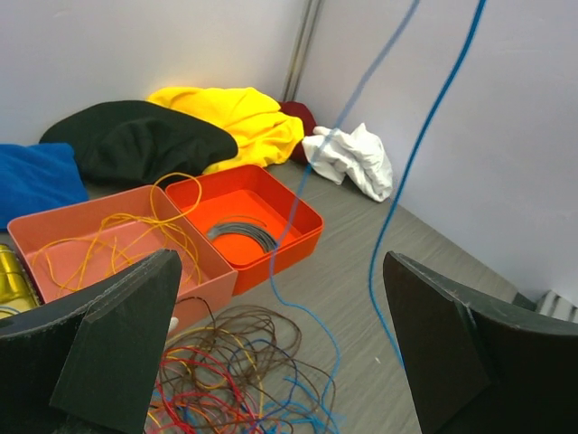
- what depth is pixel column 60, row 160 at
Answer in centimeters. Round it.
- 53 cm, roughly.
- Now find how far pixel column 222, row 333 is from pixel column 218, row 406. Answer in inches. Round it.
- Roughly 3 in.
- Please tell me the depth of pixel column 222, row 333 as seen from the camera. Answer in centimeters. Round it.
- 42 cm from the camera.
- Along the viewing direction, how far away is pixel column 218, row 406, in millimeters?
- Roughly 355 mm.
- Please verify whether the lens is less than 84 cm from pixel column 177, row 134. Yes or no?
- Yes
